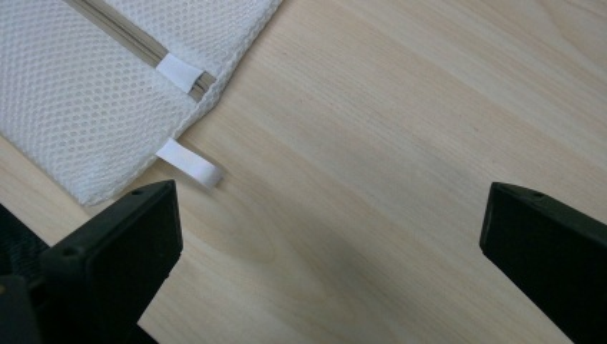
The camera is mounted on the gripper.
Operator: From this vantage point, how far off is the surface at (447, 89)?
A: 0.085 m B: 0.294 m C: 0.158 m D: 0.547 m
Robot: C: 0.158 m
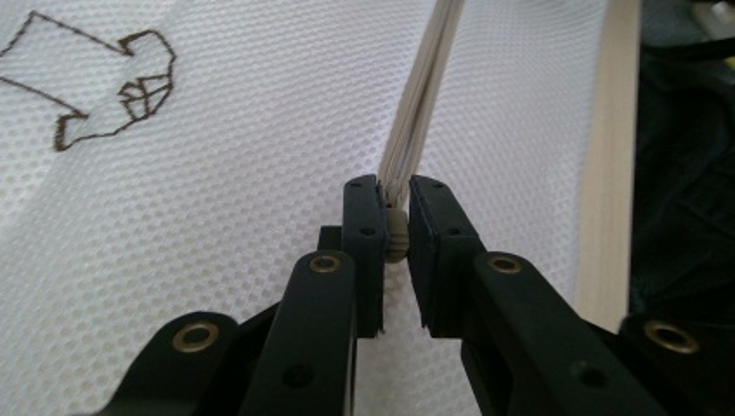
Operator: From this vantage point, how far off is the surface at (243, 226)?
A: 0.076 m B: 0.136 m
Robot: B: 0.136 m
